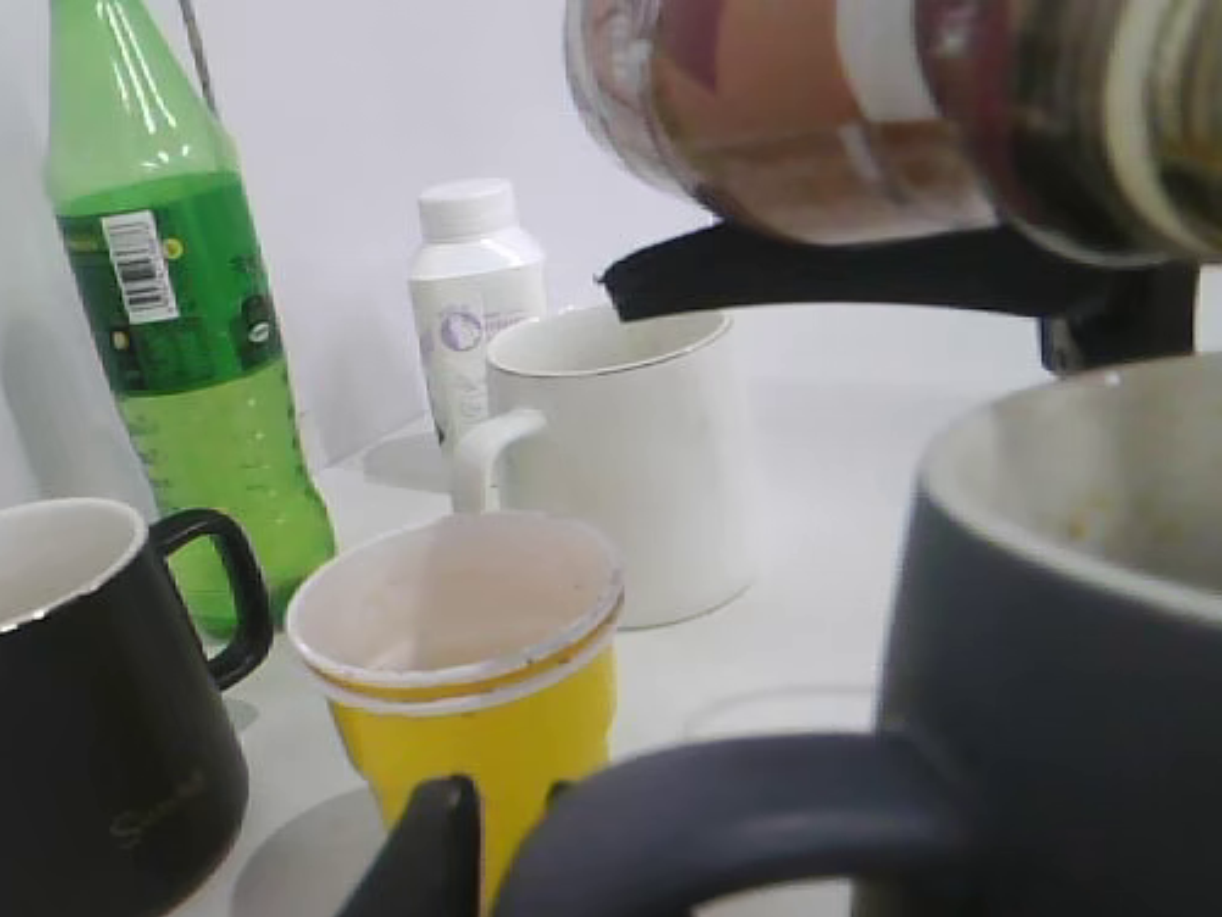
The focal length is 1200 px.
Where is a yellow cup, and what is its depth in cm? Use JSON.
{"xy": [469, 671], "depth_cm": 23.0}
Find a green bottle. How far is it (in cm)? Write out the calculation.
Position in the image: (176, 296)
Edge pixels: (92, 328), (269, 283)
Span in pixels = sqrt((269 - 92)^2 + (328 - 283)^2) = 183 px
True span ≈ 5.9 cm
Depth = focal length * true span / span in pixels = 1200 * 5.9 / 183 = 38.7 cm
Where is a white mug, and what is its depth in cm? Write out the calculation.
Position in the image: (625, 452)
Edge pixels: (454, 468), (750, 468)
Span in pixels = 750 - 454 = 296 px
True span ≈ 10.0 cm
Depth = focal length * true span / span in pixels = 1200 * 10.0 / 296 = 40.5 cm
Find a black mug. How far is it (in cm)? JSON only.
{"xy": [15, 718], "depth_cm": 27.3}
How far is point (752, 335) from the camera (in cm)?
65.5
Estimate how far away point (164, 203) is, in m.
0.375
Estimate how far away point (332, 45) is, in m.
0.566
